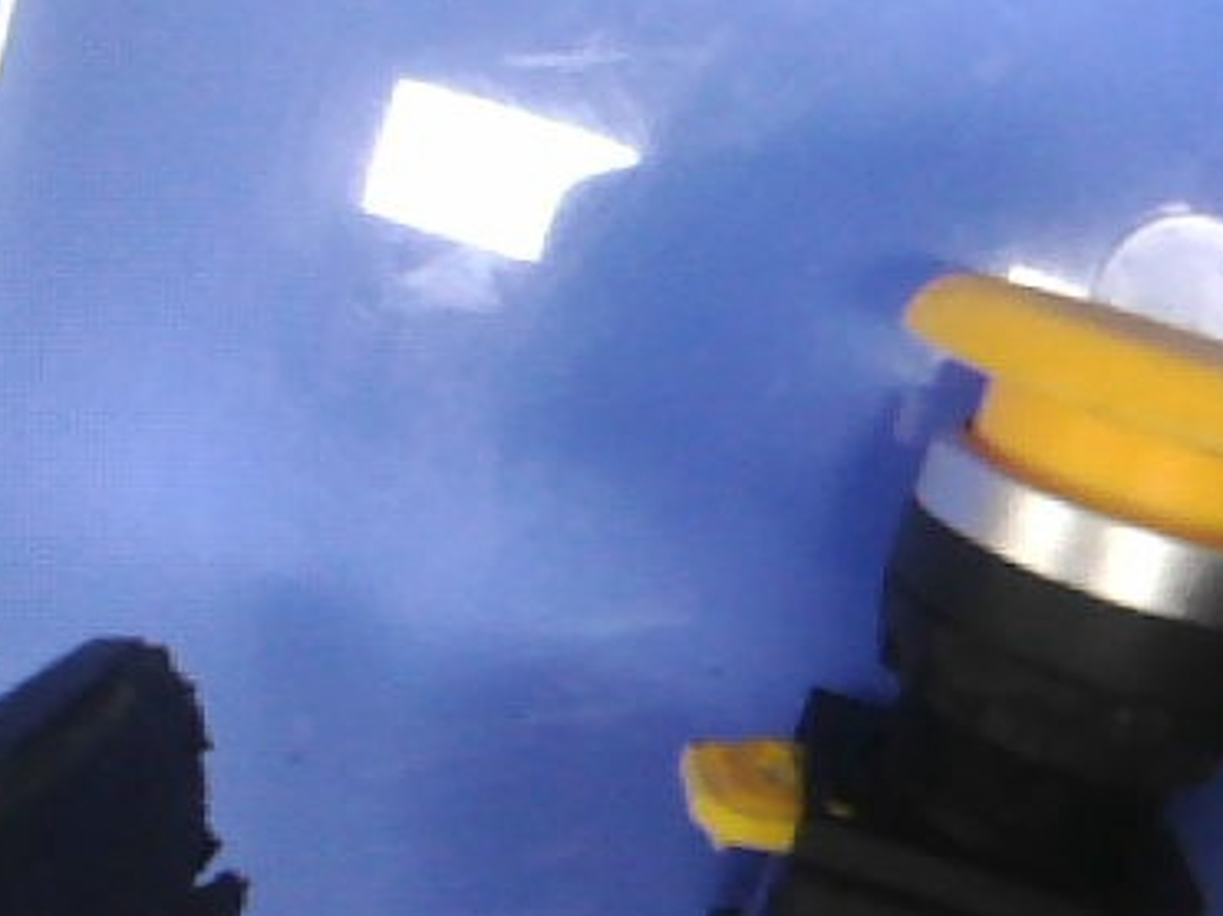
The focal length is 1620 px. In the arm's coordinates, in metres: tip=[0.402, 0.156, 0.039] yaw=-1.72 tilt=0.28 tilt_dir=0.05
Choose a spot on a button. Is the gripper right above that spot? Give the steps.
Button: at (1073, 637)
Spot straight below the gripper: (742, 795)
Gap right in the image ≈ 0.023 m
Gap up in the image ≈ 0.015 m
Image right, in the arm's axes = (cos(yaw), sin(yaw)) = (cos(-1.72), sin(-1.72)) = (-0.149, -0.989)
Image up, in the arm's axes = (-sin(yaw), cos(yaw)) = (0.989, -0.149)
Move = gap right * image right + gap up * image up = 0.023 * (-0.149, -0.989) + 0.015 * (0.989, -0.149) = (0.011, -0.025) m
Goal = tip + move = (0.402, 0.156) + (0.011, -0.025) = (0.413, 0.131) m
Distance to move = sqrt(0.011^2 + (-0.025)^2) = 0.027 m
Lined up (within 0.02 m)? 0.027 >= 0.02, so no
